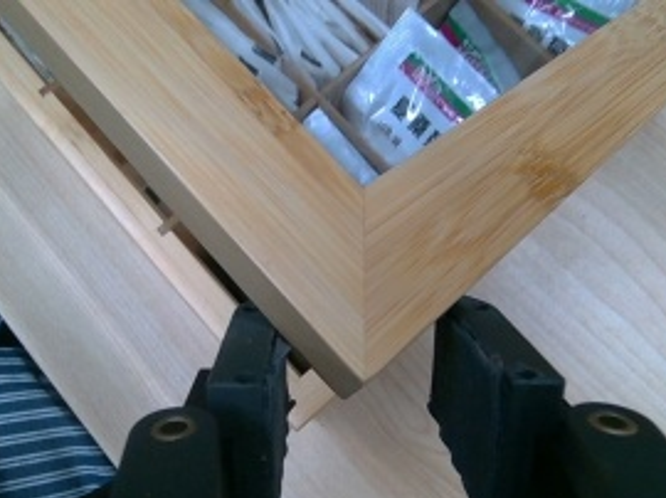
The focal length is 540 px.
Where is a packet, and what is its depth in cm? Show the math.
Position in the image: (418, 89)
Opposite edges: (365, 138), (454, 49)
Span in the image = √((454 − 365)² + (138 − 49)²) = 126 px
Physical span ≈ 4.2 cm
Distance = focal length × physical span ÷ span in the image = 540 × 4.2 ÷ 126 = 18.0 cm
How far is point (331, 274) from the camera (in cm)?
8.7
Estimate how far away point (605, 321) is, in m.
0.243
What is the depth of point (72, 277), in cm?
25.4
